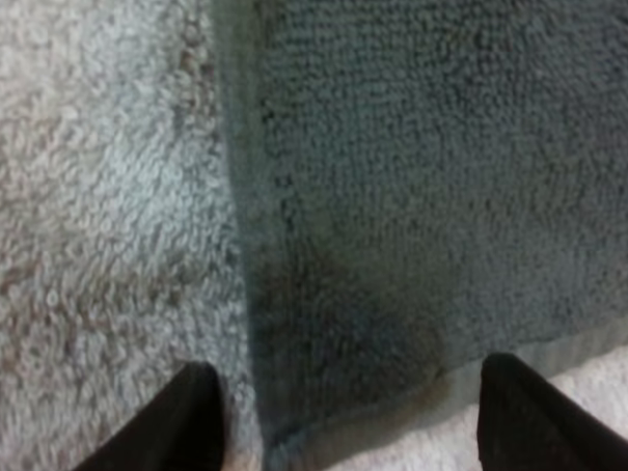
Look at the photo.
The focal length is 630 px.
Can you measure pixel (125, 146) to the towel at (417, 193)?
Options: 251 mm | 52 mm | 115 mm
52 mm
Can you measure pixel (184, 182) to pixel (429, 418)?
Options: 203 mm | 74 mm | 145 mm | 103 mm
74 mm
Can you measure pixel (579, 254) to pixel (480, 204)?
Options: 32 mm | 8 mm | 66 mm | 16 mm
32 mm
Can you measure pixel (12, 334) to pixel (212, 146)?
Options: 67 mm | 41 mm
41 mm
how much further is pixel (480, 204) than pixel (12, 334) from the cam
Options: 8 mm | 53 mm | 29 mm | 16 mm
29 mm
